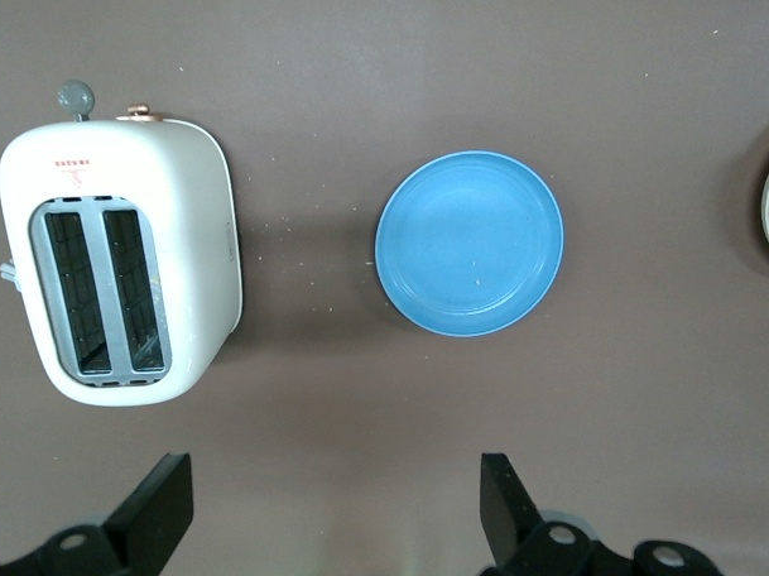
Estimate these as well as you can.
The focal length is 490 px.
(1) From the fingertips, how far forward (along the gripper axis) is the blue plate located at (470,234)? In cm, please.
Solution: 37.1 centimetres
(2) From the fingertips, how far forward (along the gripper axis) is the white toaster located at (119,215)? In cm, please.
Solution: 22.0 centimetres
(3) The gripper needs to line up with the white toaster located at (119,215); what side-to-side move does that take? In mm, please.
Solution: 183 millimetres to the left
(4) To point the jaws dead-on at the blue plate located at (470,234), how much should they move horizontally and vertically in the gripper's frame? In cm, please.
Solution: 11.8 centimetres to the right, then 7.7 centimetres up
